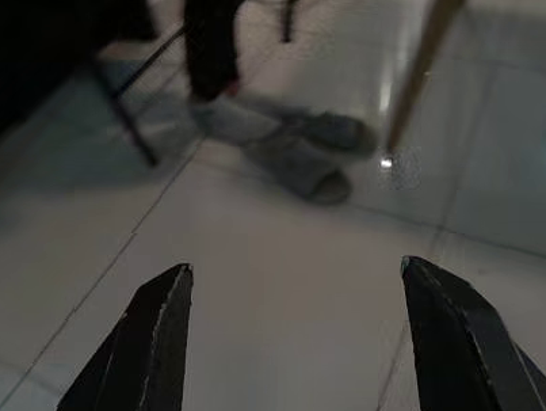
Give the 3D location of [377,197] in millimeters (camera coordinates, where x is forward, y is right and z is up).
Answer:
(1065, 198, 15)

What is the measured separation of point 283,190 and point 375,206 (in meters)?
0.179

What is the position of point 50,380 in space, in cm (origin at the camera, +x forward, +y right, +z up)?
(87.2, -35.7, -28.1)

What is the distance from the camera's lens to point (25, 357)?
35.46 inches

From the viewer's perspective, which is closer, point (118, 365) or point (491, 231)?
point (118, 365)

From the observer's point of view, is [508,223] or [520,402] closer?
[520,402]

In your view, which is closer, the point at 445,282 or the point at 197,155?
the point at 445,282

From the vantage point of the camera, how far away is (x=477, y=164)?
110.5 cm

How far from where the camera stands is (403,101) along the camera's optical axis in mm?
1043

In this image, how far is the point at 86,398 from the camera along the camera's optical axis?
0.240ft

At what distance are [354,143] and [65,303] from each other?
25.00 inches

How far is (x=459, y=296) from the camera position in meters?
0.095

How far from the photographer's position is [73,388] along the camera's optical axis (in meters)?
0.086

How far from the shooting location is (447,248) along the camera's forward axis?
977mm

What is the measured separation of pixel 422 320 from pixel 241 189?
101.0 cm

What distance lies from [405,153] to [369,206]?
0.165 metres

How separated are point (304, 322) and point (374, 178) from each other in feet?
1.138

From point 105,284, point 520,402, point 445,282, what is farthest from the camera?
point 105,284

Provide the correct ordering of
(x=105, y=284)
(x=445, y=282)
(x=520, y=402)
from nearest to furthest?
(x=520, y=402) < (x=445, y=282) < (x=105, y=284)

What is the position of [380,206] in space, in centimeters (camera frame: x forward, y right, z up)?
(104.9, 20.0, -0.3)

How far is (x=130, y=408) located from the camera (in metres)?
0.069

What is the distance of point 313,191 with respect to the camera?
1.072 meters

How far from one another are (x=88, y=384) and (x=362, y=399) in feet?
2.658
